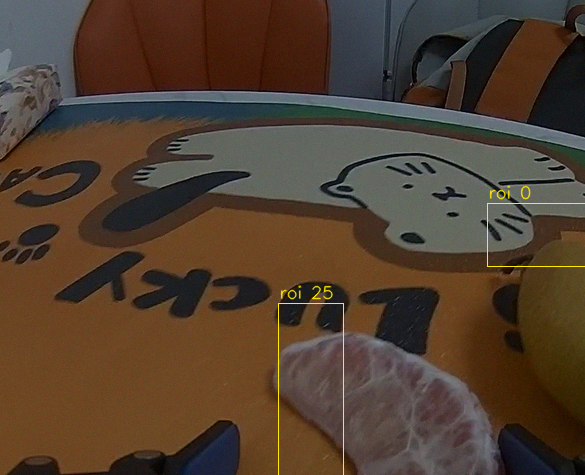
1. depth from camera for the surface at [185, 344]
19.9 centimeters
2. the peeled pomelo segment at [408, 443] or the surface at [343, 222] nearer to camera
The peeled pomelo segment at [408, 443]
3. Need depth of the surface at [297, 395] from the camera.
16.3 centimeters
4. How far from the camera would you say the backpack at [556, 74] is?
55.9 centimeters
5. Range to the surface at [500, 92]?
56.6 centimeters
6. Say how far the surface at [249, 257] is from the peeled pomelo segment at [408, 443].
13.6 centimeters
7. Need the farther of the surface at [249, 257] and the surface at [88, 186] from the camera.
The surface at [88, 186]
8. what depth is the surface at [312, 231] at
26.0 centimeters
